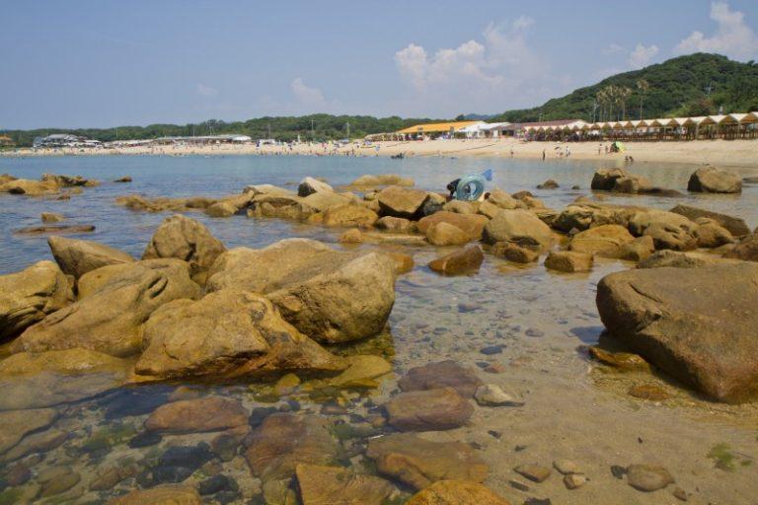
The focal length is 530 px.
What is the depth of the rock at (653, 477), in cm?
378.3
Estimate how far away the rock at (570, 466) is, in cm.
394.4
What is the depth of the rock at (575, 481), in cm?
377.9
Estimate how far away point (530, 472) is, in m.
3.898
